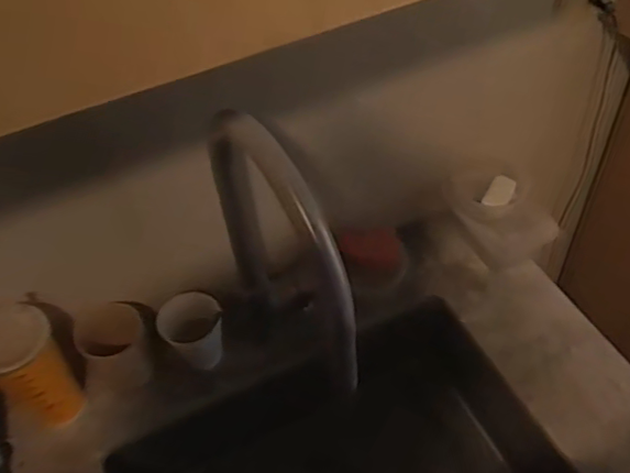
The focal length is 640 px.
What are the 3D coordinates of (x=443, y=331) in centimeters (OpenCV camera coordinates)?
(18.6, 13.8, 92.2)

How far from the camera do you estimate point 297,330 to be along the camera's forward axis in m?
0.86

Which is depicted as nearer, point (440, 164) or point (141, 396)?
point (141, 396)

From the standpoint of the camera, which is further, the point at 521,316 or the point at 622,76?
the point at 622,76

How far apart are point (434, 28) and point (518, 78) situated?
189 mm

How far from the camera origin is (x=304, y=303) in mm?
850

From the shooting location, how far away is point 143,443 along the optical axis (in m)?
0.85

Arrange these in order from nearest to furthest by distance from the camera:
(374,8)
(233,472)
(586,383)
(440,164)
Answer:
(374,8) → (586,383) → (233,472) → (440,164)

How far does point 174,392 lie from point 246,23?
666 millimetres

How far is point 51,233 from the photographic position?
765 millimetres

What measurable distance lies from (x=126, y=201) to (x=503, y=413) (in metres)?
0.60

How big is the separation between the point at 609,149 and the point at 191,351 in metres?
0.75

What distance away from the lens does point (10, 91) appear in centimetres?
23.8

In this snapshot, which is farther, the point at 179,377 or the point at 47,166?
the point at 179,377

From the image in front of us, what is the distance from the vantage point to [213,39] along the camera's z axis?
0.900 ft

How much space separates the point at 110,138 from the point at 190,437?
1.391 ft

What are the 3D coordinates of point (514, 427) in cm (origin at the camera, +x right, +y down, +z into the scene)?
(29.1, 27.9, 92.8)

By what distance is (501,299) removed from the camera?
0.85m

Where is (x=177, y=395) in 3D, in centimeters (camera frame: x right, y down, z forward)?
(-18.0, 20.9, 85.5)

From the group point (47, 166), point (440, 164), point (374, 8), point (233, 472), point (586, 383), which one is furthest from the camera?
point (440, 164)

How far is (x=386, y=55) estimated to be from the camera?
0.84 meters

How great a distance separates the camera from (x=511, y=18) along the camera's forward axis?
0.87m

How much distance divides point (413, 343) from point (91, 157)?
1.638 ft
